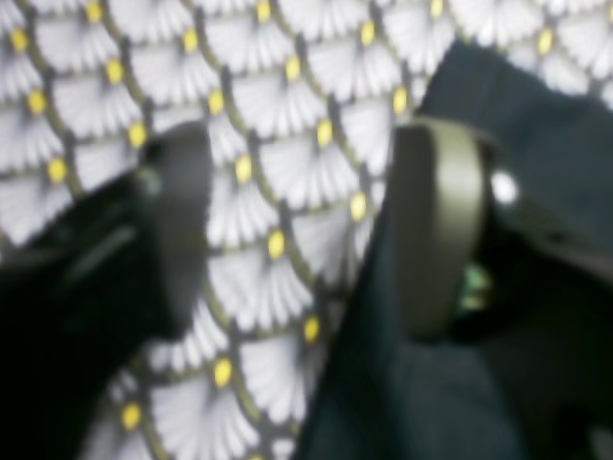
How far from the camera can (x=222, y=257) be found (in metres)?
0.171

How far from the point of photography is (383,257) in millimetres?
167

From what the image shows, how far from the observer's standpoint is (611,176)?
0.566 feet

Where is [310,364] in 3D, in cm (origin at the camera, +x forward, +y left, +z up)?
(16.1, -0.1, -3.9)

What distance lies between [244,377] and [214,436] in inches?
0.72

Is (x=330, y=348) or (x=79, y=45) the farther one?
(x=79, y=45)

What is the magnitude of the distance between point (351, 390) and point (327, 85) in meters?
0.100

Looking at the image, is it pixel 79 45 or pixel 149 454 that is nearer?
pixel 149 454

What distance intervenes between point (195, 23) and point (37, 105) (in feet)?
0.211

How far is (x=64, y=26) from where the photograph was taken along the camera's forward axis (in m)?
0.196

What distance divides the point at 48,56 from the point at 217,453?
15.1 centimetres

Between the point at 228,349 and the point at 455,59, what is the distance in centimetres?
12.4

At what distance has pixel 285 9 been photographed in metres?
0.193

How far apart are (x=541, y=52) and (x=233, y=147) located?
0.113m

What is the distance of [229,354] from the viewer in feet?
0.537

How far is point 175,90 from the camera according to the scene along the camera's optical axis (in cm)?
18.7

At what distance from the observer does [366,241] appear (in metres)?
0.169

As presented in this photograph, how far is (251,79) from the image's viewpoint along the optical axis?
18.6 centimetres

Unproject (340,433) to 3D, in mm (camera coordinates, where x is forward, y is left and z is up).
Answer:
(155, -10, -57)

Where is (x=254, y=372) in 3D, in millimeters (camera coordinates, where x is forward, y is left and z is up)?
(162, 15, -42)

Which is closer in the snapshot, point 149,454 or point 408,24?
point 149,454
